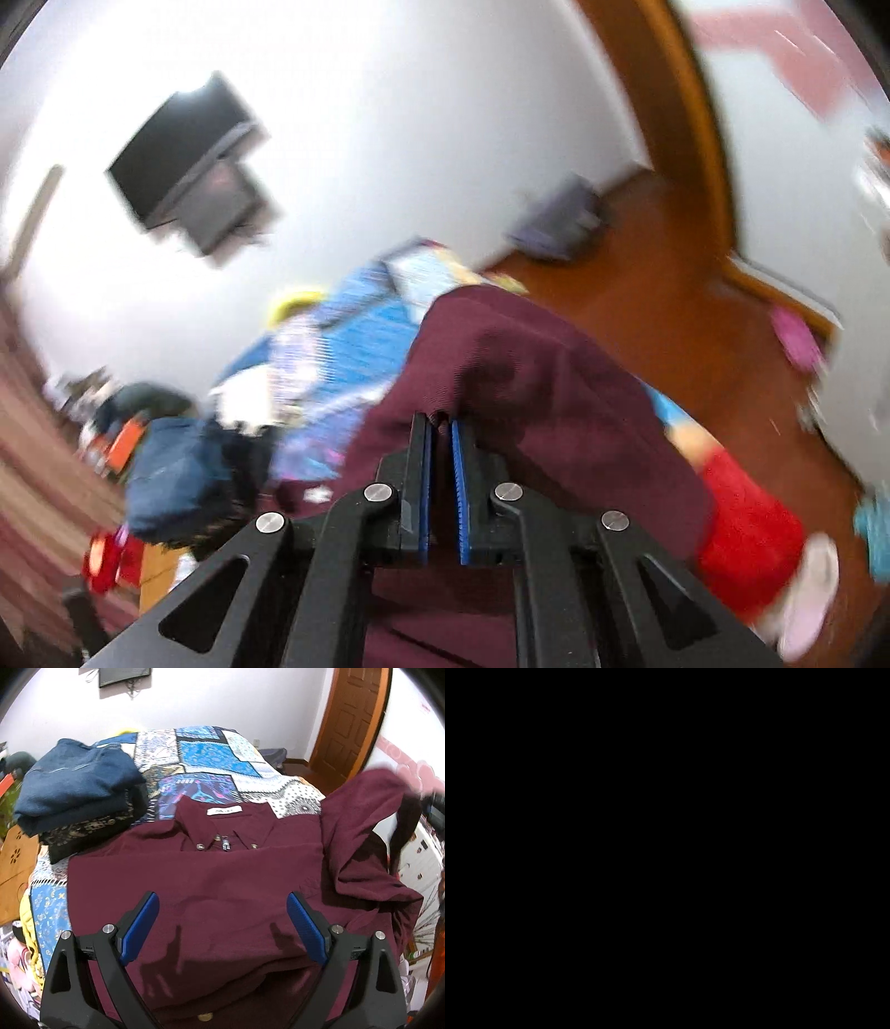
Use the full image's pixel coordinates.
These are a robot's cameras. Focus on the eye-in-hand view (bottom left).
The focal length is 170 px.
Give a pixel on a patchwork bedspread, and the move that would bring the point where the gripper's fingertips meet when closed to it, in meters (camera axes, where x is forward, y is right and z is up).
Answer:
(211, 759), offset (0.422, -0.039, 0.345)

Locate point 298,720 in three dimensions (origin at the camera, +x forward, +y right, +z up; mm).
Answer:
(1421, 873, 1461)

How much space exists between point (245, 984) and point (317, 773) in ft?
7.607

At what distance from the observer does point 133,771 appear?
21.9cm

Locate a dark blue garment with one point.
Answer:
(75, 785)

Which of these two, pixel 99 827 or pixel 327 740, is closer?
pixel 99 827

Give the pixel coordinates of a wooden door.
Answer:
[353, 715]

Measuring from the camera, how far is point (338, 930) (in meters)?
0.063

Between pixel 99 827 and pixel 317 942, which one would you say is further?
pixel 99 827

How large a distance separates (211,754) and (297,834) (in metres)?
0.475

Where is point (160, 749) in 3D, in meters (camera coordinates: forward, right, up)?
(0.525, -0.228, 0.360)

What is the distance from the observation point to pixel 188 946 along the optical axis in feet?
0.509

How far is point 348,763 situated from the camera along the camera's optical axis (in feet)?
4.326

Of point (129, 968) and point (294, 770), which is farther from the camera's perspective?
point (294, 770)

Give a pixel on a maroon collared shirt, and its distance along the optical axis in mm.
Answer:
[211, 879], 226 mm

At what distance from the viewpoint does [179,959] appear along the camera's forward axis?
14.3 cm

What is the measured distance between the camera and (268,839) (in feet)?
0.919

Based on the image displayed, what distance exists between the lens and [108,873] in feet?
0.703

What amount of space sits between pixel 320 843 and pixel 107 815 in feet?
1.200

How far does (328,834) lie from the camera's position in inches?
9.59

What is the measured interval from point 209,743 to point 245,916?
2.176 feet
